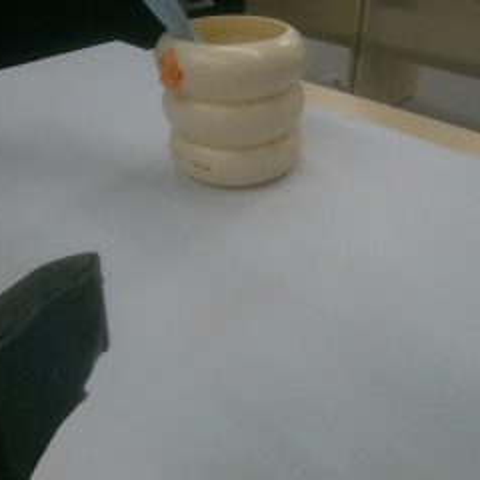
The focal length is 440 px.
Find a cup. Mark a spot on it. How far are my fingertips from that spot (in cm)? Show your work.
Where the fingertips would meet: at (299, 273), depth: about 11.2 cm
Cup: at (231, 97), depth: about 27.4 cm
Ahead = object depth - fingertip depth = 27.4 - 11.2 = 16.2 cm
Right of the fingertips: about -3.0 cm
Down from the fingertips: about -9.9 cm
Total distance = sqrt(ahead^2 + right^2 + down^2) = sqrt(16.2^2 + (-3.0)^2 + (-9.9)^2) = 19.2 cm
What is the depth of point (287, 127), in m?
0.302
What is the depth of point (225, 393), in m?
0.192
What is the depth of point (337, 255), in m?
0.264
